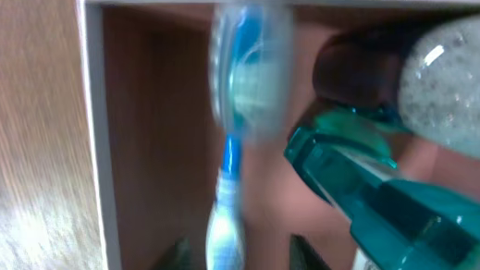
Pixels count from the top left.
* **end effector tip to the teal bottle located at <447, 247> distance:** 58 mm
